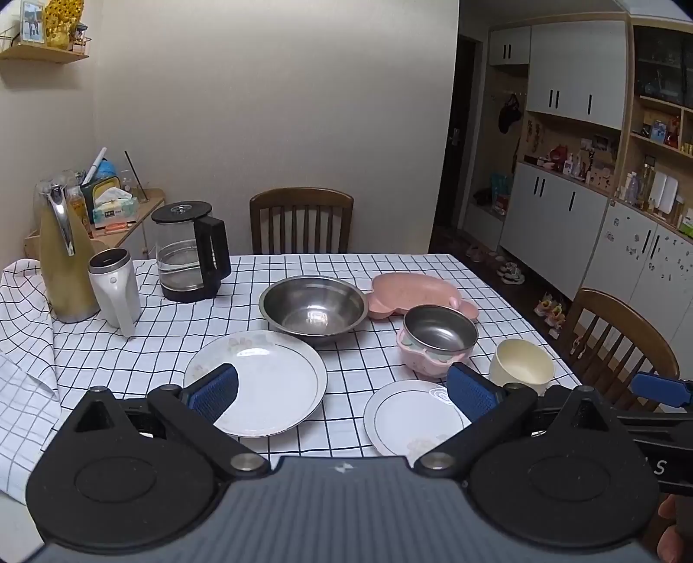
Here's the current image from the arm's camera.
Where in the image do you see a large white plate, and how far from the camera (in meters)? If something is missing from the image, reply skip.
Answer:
(264, 381), 0.45m
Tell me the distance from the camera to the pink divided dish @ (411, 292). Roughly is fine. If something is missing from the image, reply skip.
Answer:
0.70m
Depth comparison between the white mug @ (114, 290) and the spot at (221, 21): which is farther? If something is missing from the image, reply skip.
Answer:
the spot at (221, 21)
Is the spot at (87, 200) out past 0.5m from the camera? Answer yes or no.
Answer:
yes
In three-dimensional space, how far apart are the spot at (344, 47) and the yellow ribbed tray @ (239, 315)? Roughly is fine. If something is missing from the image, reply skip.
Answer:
skip
